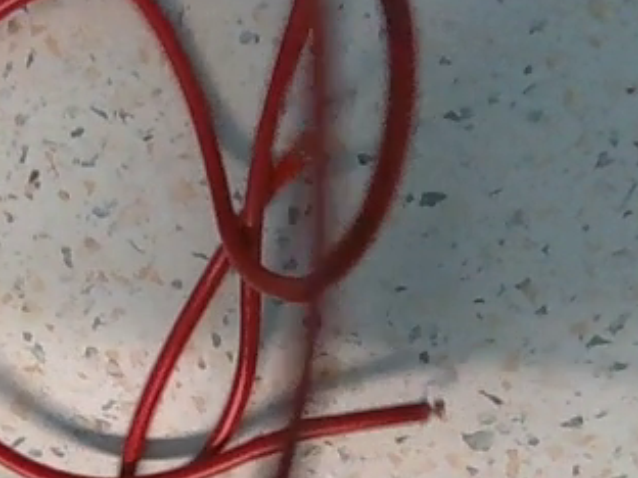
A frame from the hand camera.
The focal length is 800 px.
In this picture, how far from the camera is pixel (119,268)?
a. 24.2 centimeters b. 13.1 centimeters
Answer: b
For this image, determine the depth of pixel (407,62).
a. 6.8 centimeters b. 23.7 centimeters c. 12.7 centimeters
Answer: c
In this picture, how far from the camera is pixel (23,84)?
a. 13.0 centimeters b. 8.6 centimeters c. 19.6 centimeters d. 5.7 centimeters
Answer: a
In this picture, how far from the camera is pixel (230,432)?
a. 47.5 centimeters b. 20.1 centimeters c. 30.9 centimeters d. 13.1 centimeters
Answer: d
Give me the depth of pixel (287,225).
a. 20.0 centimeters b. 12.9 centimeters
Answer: b
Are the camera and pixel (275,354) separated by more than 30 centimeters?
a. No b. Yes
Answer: a
